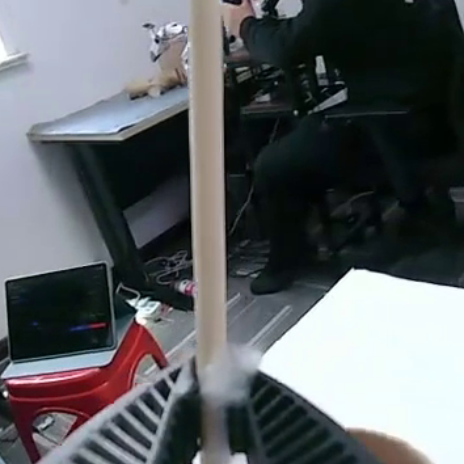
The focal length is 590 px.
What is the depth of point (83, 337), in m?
1.248
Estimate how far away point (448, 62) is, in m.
1.579
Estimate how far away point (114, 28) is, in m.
2.287
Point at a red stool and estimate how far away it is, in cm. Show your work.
Position in the image: (77, 393)
Edge pixels: (15, 423), (161, 350)
Apparent size = sqrt((161 - 15)^2 + (423 - 350)^2) = 163 px
Real size: about 34.4 cm
Distance = focal length * real size / apparent size = 590 * 34.4 / 163 = 124.5 cm
